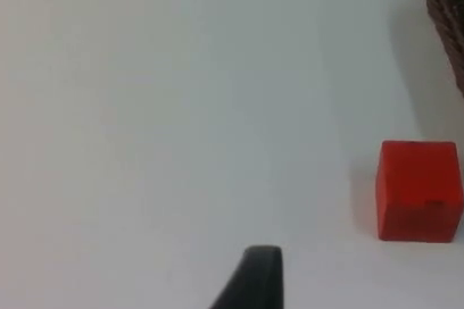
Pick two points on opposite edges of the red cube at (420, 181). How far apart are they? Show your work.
Real size ≈ 6.6 cm
Edges: (420, 141), (420, 241)
Size in the image = 241 - 141 = 100 px
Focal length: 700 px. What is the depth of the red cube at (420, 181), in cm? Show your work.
Distance from the camera = focal length × real size / size in the image = 700 × 6.6 / 100 = 46.2 cm
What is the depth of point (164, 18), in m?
0.606
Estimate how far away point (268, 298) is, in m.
0.095
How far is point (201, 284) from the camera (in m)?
0.442
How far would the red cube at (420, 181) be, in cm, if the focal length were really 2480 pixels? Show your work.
Distance from the camera = focal length × real size / size in the image = 2480 × 6.6 / 100 = 163.7 cm
